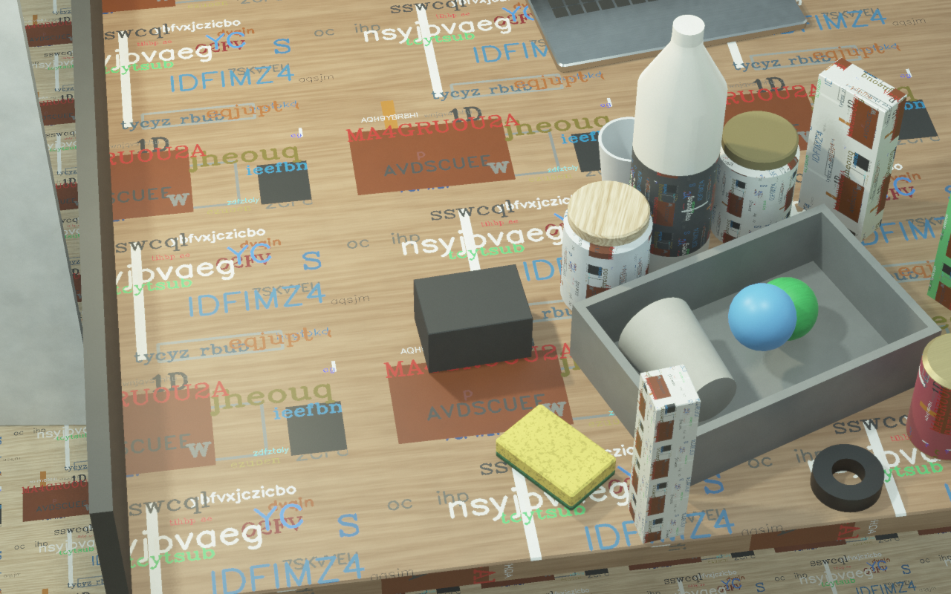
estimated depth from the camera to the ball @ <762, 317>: 2.07 metres
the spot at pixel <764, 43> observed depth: 2.49 metres
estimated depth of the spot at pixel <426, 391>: 2.12 metres
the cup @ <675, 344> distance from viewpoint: 2.06 metres
